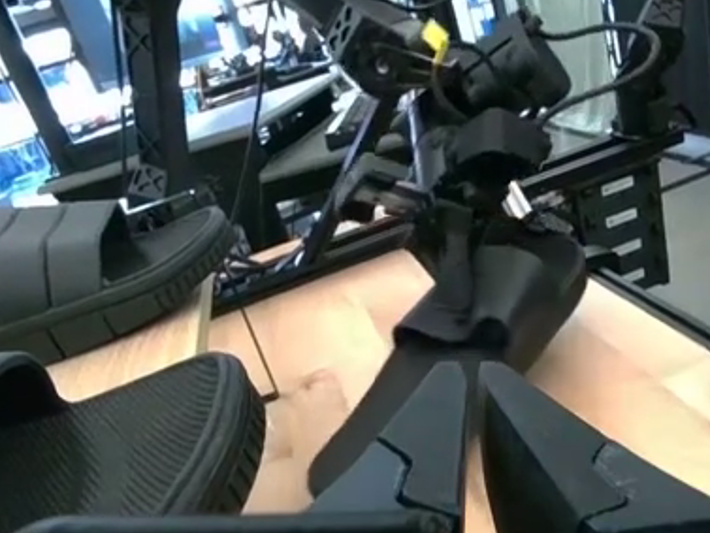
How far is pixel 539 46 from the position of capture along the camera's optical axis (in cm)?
45.4

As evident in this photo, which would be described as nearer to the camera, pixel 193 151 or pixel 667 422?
pixel 667 422

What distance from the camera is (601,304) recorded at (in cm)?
47.8

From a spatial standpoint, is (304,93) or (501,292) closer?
(501,292)

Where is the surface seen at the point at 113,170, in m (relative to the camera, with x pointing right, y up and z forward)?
(-0.421, 0.169, 1.117)

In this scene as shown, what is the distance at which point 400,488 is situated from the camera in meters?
0.062

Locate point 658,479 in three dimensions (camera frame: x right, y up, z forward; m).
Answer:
(0.032, -0.023, 0.062)

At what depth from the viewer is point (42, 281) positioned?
0.307 m

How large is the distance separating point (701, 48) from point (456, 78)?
10.461 feet

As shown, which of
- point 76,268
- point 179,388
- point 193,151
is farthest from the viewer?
point 193,151

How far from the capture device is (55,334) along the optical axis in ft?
1.008

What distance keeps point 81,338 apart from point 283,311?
1.190ft

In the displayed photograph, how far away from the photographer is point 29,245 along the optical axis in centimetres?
31.4

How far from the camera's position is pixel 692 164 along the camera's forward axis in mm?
3097

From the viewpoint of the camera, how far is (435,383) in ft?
0.305

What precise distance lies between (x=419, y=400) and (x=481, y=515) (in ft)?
0.893

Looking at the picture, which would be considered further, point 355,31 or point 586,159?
point 586,159

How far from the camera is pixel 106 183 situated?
3.663ft

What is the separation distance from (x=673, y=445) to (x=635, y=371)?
74mm

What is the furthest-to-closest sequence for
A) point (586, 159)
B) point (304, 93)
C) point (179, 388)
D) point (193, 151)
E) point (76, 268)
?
point (304, 93) > point (193, 151) > point (586, 159) > point (76, 268) > point (179, 388)

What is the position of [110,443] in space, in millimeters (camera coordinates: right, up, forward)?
(-67, -49, 173)

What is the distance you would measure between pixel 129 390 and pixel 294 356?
0.373 m

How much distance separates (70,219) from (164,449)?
211 mm
